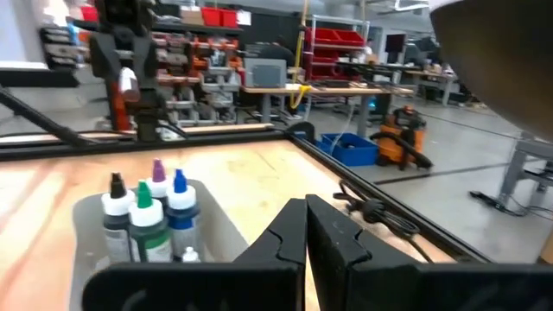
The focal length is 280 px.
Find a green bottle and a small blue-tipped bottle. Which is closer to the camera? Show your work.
Green bottle: pixel (150, 236), depth ≈ 25.5 cm
Small blue-tipped bottle: pixel (183, 211), depth ≈ 28.2 cm
Compare the depths: 25.5 < 28.2
Answer: green bottle
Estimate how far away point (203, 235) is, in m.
0.338
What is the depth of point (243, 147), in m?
0.716
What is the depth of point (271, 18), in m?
4.591
